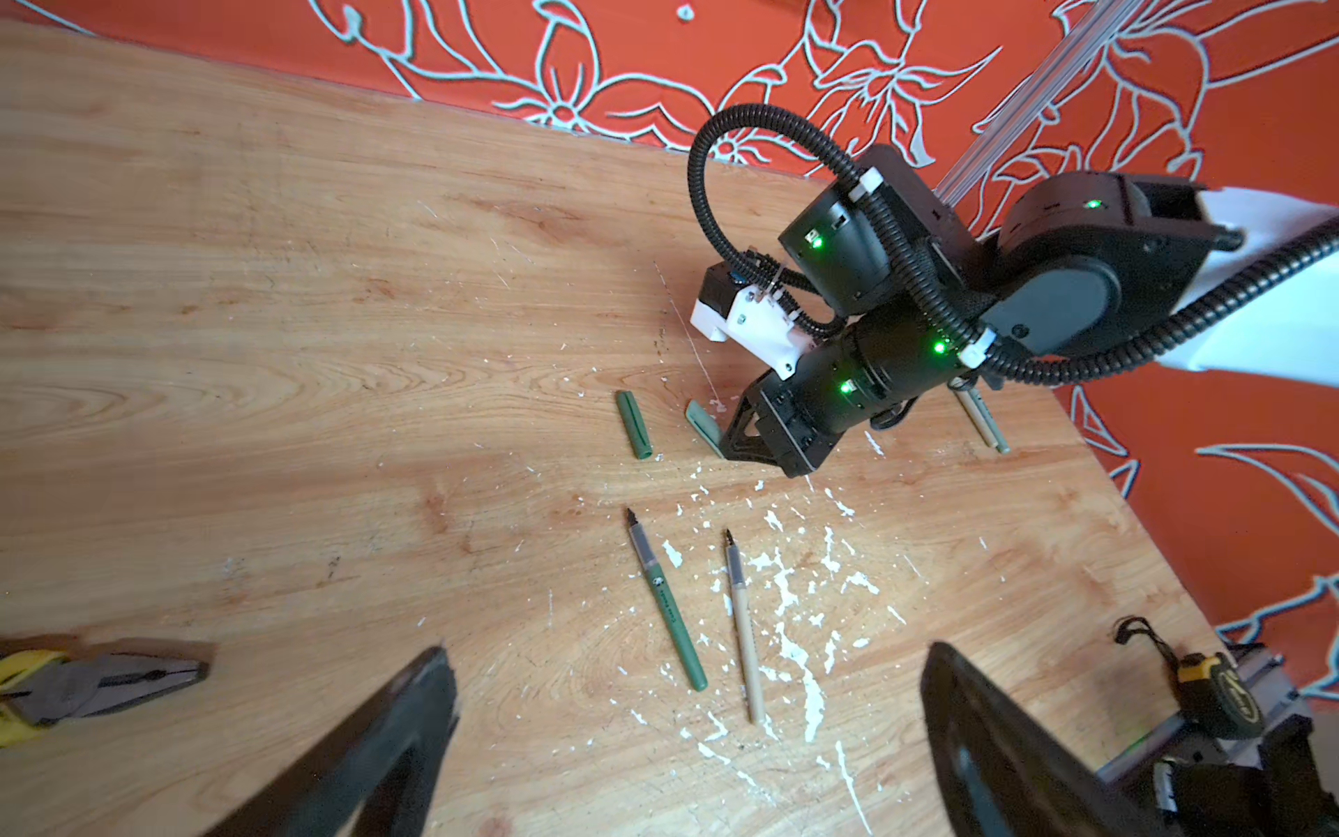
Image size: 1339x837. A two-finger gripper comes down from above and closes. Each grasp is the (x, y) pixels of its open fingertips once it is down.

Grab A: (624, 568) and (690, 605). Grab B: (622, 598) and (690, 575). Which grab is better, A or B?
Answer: B

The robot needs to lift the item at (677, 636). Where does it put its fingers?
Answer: [[641, 606], [679, 586]]

